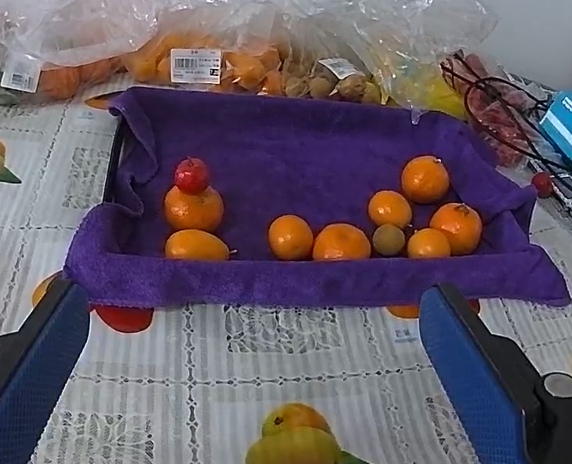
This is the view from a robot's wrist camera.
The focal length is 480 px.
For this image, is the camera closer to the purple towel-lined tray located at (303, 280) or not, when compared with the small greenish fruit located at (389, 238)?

yep

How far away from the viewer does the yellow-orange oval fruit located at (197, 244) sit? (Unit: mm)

approximately 310 millimetres

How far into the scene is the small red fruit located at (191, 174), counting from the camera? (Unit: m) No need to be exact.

approximately 0.32 metres

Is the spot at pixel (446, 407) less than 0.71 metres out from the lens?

yep

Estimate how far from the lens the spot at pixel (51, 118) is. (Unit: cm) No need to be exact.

approximately 41 centimetres

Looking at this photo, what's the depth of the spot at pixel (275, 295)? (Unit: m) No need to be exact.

approximately 0.31 metres

